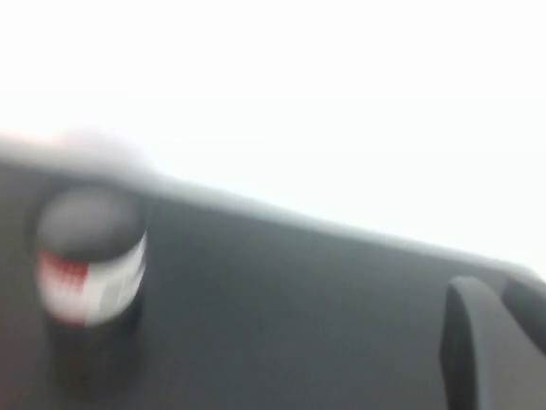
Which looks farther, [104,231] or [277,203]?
[277,203]

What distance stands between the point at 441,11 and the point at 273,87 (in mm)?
154

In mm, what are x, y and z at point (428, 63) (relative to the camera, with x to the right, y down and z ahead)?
(131, -119, 485)

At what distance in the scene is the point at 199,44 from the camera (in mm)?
503

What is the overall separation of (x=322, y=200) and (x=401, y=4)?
21.6 cm

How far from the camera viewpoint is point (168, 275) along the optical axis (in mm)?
532

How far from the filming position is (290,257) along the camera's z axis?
580 millimetres

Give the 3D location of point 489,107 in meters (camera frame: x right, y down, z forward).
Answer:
(0.190, -0.086, 0.507)

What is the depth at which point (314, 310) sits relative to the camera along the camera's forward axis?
0.538m

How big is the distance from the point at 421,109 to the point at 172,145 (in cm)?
24.4

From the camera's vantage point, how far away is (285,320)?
523 mm

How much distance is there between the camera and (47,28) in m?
0.512

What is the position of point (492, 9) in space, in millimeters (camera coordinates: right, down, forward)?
(170, -152, 448)

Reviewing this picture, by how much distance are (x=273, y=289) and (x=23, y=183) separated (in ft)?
0.886

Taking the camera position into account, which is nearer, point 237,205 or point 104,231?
point 104,231

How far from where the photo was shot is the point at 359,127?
1.760 ft

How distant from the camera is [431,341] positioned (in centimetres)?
54.0

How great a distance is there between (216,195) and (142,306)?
0.525 ft

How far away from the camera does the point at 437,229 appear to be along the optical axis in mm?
607

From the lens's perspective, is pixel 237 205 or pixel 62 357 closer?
pixel 62 357

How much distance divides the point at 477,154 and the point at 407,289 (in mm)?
150
